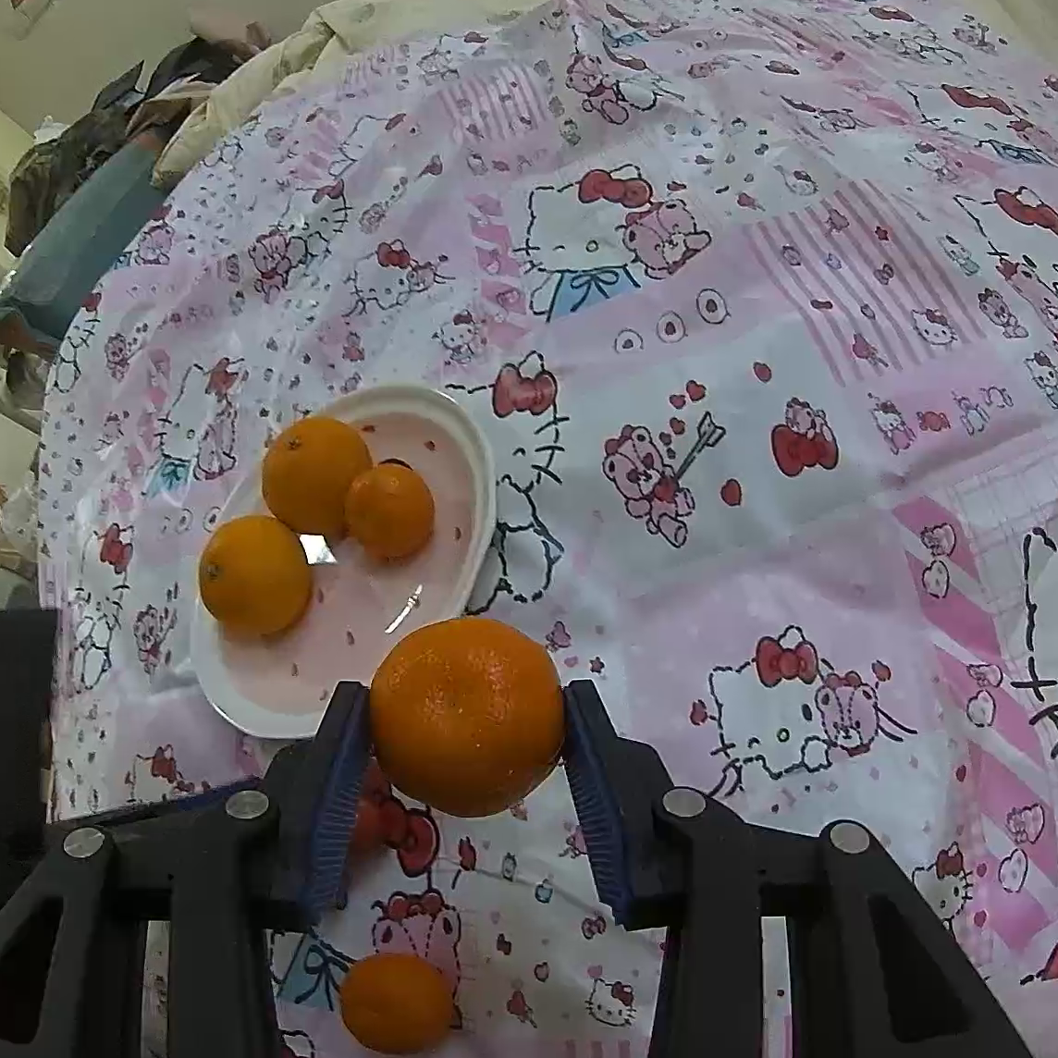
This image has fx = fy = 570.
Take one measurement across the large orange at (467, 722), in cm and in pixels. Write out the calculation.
Real span ≈ 4.1 cm
Edge pixels: (453, 620), (481, 815)
Span in the image = √((481 - 453)² + (815 - 620)²) = 197 px
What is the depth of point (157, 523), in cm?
37.3
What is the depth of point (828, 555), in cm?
18.0
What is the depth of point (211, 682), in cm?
27.4
